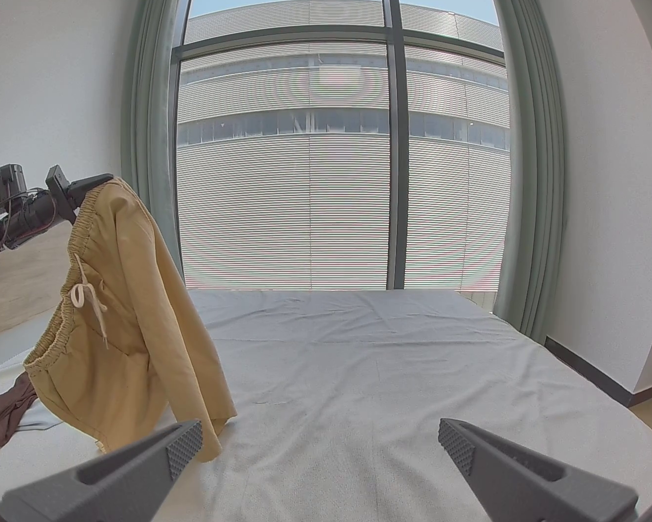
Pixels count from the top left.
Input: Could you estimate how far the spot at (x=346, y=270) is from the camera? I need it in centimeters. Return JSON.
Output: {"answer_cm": 160.8}
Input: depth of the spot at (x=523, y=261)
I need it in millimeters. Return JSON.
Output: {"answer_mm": 1334}
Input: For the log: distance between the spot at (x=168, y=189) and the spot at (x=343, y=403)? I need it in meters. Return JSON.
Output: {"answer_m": 1.553}
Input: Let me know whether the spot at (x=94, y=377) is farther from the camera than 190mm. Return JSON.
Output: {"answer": true}
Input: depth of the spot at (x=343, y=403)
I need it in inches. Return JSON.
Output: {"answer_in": 19.5}
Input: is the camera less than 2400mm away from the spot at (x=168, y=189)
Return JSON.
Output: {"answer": true}
